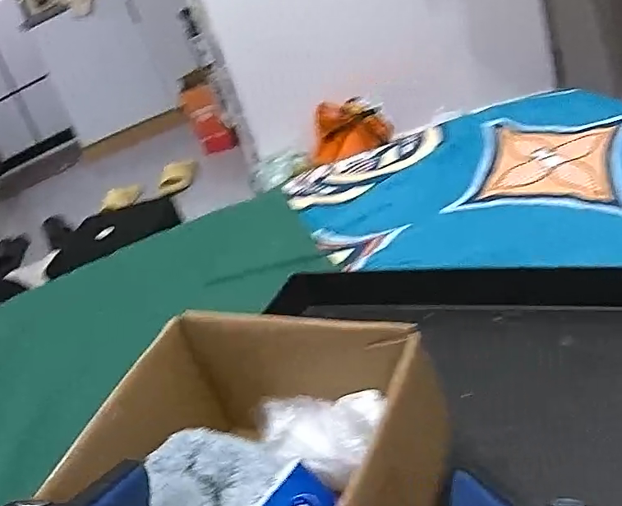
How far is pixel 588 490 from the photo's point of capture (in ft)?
0.952

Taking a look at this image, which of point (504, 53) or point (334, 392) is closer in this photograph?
point (334, 392)

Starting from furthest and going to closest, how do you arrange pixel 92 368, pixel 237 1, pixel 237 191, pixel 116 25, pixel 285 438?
1. pixel 116 25
2. pixel 237 191
3. pixel 237 1
4. pixel 92 368
5. pixel 285 438

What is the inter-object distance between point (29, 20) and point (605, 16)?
8.404 ft

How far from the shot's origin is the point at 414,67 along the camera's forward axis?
1.660 meters

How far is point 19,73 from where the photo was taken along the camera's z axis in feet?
9.936

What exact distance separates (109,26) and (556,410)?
2.729m

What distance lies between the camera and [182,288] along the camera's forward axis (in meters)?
0.629

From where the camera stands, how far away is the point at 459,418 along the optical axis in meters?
0.366

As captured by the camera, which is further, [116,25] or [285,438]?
[116,25]

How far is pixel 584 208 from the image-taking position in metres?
0.519

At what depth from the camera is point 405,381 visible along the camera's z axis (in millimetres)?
270

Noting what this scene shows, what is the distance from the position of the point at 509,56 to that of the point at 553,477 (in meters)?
1.630

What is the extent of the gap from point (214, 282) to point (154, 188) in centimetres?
172.6

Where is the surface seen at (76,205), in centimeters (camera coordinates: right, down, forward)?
(-97.4, -21.5, 242.4)

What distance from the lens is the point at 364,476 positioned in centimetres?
23.2

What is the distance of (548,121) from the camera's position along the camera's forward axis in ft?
2.204

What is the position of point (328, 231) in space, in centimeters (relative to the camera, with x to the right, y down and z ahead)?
(1.8, -2.2, 63.0)

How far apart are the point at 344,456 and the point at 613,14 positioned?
28.26 inches

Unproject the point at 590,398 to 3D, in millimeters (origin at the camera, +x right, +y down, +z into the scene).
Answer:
(172, 85, 340)

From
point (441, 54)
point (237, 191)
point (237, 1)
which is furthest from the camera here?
point (237, 191)

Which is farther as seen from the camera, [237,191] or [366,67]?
[237,191]

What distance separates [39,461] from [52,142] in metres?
3.167
